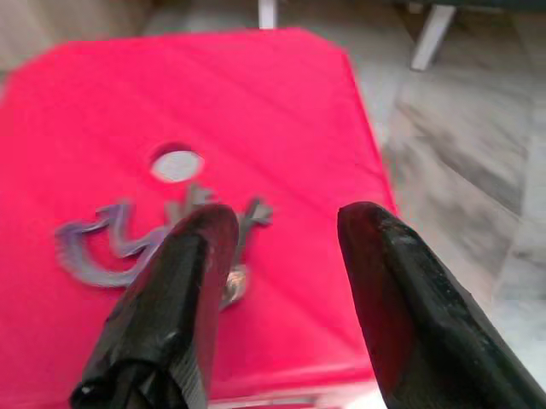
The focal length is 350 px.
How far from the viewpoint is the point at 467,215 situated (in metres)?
0.713

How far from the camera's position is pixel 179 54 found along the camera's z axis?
28.7cm

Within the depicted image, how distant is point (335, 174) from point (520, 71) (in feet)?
3.279

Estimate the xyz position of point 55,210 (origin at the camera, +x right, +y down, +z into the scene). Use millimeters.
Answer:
(-127, 6, 202)

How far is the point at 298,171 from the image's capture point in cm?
21.8

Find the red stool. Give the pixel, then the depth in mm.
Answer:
(281, 112), 251 mm

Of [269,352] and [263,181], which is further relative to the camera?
[263,181]

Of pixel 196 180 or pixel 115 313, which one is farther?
pixel 196 180

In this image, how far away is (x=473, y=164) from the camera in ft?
2.551

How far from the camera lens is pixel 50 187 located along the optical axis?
0.700 ft

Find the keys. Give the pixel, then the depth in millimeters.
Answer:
[249, 223], 189 millimeters

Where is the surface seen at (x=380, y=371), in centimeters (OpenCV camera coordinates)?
(2.4, 3.7, 7.2)

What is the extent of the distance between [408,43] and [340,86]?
0.846m

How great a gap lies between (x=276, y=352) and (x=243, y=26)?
1.001 m

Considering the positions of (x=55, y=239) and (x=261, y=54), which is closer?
(x=55, y=239)

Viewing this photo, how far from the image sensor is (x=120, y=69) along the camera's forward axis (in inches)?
10.96

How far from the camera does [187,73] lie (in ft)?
0.902

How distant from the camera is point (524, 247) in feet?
2.224

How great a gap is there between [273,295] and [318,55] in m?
0.210
